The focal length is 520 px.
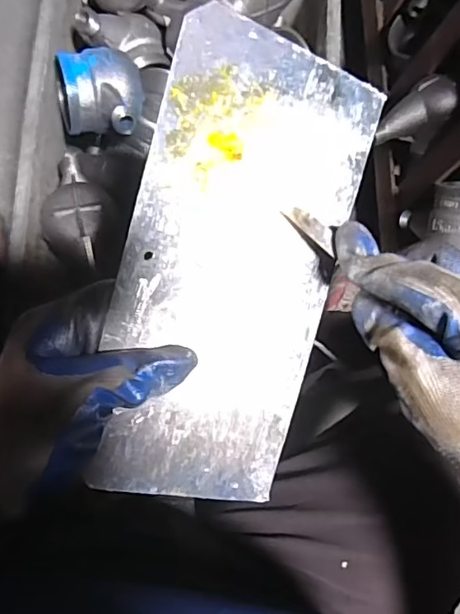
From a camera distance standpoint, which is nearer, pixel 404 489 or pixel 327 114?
pixel 327 114

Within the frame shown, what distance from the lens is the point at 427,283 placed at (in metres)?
0.233

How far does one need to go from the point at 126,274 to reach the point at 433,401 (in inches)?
5.96

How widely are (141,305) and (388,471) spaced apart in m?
0.239

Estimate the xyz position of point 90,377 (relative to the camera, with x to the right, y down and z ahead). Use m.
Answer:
(-0.061, 0.031, 0.226)

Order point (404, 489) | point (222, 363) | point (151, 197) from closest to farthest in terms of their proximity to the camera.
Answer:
point (151, 197)
point (222, 363)
point (404, 489)

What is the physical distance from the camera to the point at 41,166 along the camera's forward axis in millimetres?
564

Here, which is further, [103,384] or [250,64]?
[250,64]

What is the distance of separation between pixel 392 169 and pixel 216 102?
0.530 m

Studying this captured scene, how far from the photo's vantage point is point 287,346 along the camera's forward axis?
0.969 feet

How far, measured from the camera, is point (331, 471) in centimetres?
40.5

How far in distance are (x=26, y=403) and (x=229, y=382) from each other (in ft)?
0.353

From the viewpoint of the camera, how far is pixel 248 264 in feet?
0.919

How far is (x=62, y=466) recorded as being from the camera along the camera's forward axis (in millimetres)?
223

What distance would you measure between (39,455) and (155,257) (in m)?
0.105

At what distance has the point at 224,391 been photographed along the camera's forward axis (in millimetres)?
280

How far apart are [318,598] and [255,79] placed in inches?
13.25

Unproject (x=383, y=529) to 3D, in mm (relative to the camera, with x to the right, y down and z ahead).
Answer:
(111, 160, 368)

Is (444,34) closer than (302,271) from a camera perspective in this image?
No

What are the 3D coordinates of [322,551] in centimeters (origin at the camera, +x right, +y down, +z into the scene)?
(6.7, 17.9, 37.1)

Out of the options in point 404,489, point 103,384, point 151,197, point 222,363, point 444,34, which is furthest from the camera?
point 444,34

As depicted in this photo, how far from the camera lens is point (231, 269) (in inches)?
10.84

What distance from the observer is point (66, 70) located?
0.526 metres
